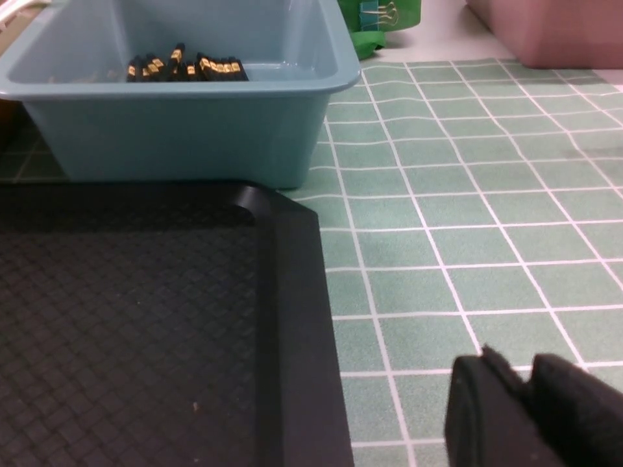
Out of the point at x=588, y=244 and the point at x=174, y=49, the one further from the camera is the point at x=174, y=49.
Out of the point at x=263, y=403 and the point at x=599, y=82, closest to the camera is the point at x=263, y=403.
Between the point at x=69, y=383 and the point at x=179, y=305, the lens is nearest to the point at x=69, y=383.
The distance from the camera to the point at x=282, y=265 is 30.4 cm.
